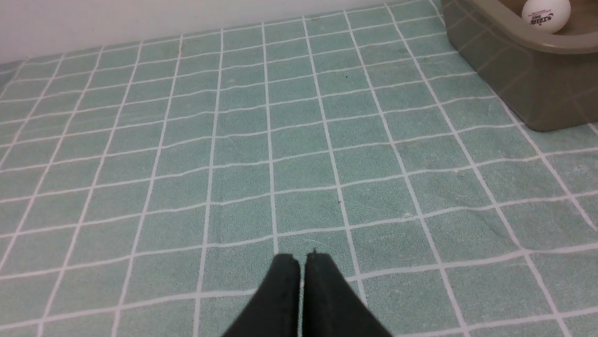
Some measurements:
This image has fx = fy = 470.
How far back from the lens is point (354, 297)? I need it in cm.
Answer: 9.2 centimetres.
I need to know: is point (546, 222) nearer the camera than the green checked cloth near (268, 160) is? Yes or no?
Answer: Yes.
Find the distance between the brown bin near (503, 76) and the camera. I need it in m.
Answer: 0.355 metres.
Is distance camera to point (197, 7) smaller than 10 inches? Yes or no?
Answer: No.
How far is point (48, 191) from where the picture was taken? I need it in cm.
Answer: 36.7 centimetres.
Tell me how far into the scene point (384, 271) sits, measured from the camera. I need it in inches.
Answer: 10.8 inches.
